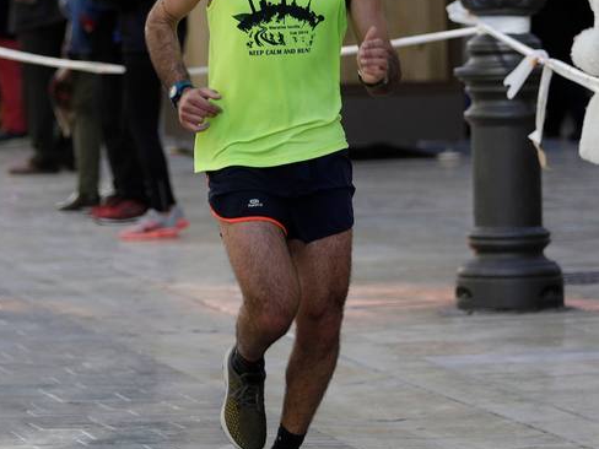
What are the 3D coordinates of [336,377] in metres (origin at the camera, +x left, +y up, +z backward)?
(-0.13, -0.52, -10.20)

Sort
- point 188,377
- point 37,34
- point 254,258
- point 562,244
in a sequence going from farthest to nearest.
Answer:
point 37,34 > point 562,244 > point 188,377 > point 254,258

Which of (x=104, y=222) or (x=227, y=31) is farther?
(x=104, y=222)

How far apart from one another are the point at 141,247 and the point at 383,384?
14.3ft

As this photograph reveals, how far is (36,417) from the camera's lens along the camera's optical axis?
9370mm

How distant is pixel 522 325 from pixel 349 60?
5.83 metres

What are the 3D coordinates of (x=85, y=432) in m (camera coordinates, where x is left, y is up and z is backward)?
(0.66, -0.64, -9.09)

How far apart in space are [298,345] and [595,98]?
2507 mm

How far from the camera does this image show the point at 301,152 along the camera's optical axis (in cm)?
765

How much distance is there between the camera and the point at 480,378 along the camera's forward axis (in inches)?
400

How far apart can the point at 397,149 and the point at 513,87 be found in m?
7.84

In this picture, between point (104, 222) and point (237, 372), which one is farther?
point (104, 222)

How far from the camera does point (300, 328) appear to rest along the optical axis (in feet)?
25.5

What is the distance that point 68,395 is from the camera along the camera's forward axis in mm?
9811

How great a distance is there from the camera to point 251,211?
7657 mm

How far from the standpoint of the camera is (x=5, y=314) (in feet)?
38.9

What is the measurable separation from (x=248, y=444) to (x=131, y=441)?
993 mm

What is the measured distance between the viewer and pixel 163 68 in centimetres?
785

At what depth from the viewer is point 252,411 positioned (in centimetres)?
798

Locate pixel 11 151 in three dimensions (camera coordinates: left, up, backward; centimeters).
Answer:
(192, 49, -1972)

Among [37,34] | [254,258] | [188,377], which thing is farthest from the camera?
[37,34]

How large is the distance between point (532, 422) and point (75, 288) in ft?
12.5

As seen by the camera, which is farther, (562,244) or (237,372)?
(562,244)
